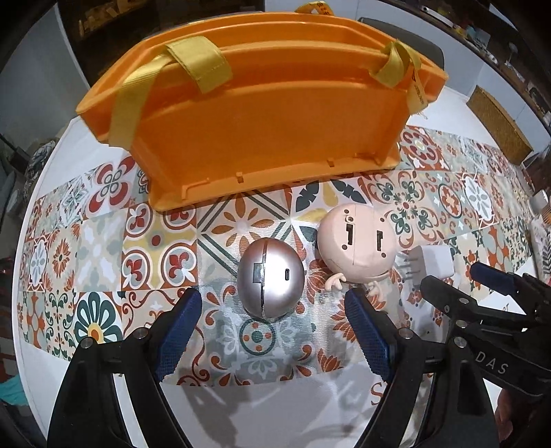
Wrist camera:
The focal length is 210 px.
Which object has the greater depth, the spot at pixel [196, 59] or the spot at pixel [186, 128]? The spot at pixel [186, 128].
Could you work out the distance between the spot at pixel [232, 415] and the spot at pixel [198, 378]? 5 cm.
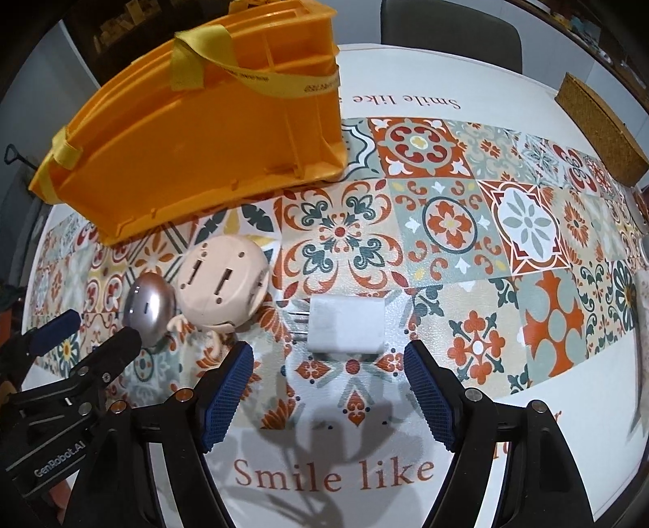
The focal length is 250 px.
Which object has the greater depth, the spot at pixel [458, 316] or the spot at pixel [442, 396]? The spot at pixel [458, 316].
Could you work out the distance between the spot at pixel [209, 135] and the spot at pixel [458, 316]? 22 cm.
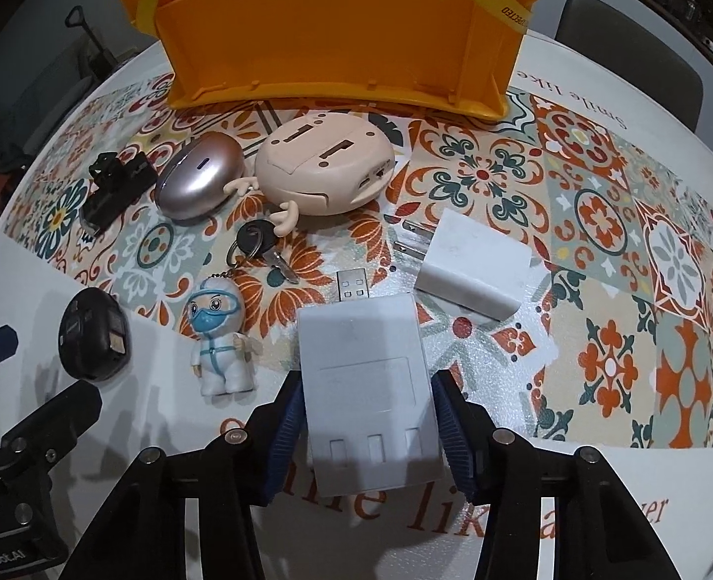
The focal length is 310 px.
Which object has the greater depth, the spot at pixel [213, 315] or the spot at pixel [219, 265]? The spot at pixel [219, 265].
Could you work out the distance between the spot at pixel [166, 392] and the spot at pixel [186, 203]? 10 cm.
